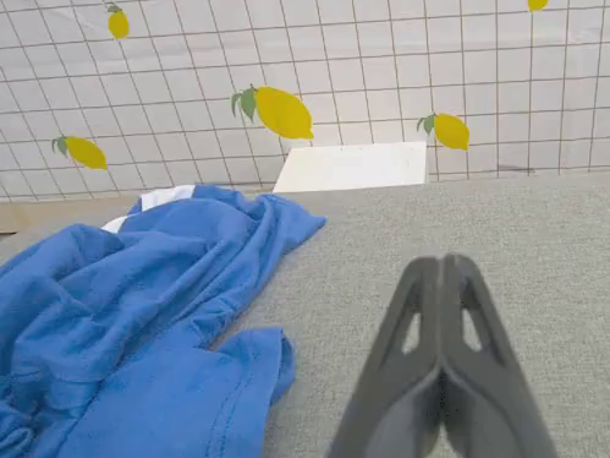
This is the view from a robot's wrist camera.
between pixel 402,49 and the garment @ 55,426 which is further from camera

That's pixel 402,49.

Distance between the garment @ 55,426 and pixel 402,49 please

approx 70.4 cm

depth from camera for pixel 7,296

Maybe 26.4 cm.

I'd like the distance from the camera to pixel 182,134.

It's roughly 98.1 cm from the lens.

